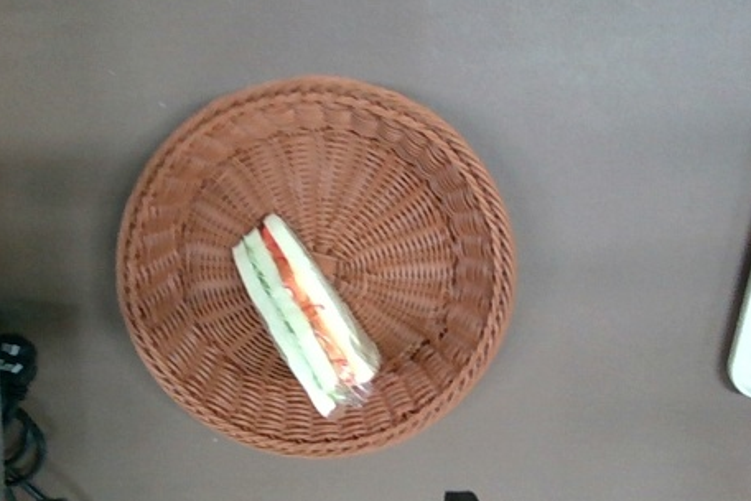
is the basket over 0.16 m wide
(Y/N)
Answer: Y
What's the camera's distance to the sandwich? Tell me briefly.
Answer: I'd say 0.452 m.
